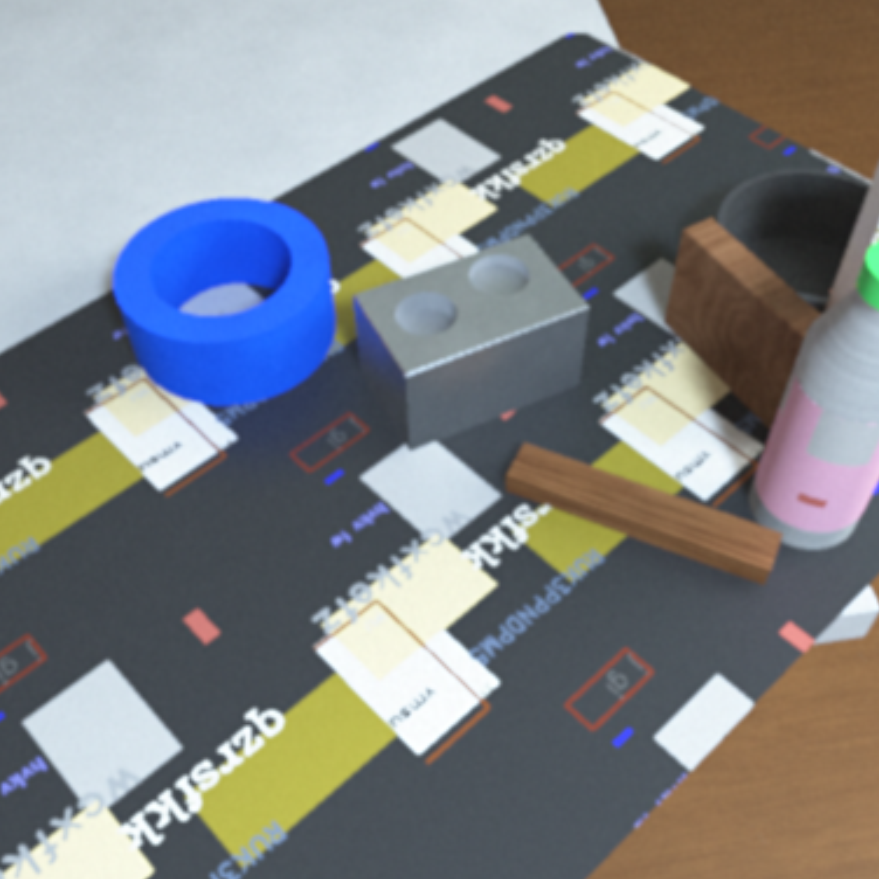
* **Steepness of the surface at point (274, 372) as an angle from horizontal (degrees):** 90 degrees
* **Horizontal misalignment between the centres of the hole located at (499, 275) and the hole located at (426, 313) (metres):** 0.046 meters
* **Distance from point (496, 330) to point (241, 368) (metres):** 0.135 meters
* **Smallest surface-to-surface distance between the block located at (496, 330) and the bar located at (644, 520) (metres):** 0.031 meters
